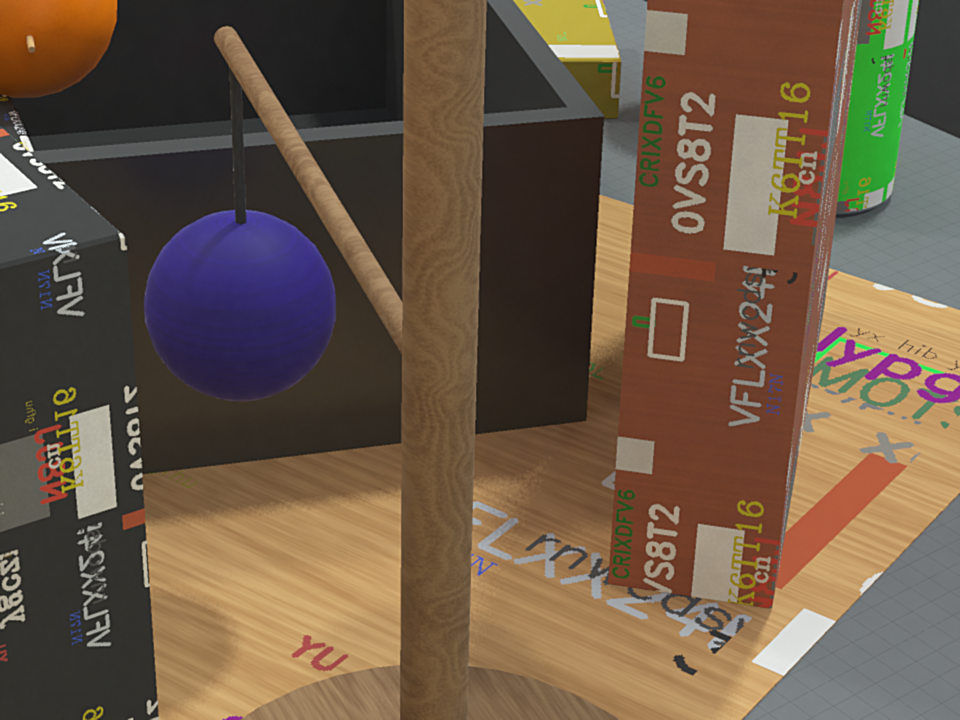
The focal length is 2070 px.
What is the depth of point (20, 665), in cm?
44.2
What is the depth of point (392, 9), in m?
0.953
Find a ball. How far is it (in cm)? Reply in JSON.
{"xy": [240, 306], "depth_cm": 58.7}
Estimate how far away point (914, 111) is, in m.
2.161
